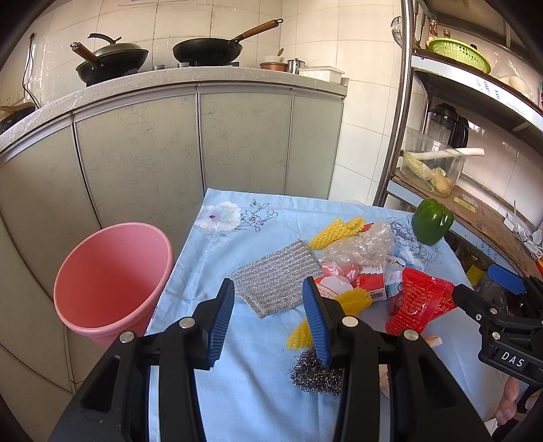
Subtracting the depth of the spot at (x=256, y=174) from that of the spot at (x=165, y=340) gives -78.5 cm.
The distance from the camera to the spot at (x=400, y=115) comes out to 43.3 cm.
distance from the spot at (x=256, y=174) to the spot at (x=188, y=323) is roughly 81.8 cm
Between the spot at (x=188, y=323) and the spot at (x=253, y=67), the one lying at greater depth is the spot at (x=253, y=67).
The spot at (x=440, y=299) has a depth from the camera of 16.8 cm.
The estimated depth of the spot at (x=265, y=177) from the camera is 88.6 cm.
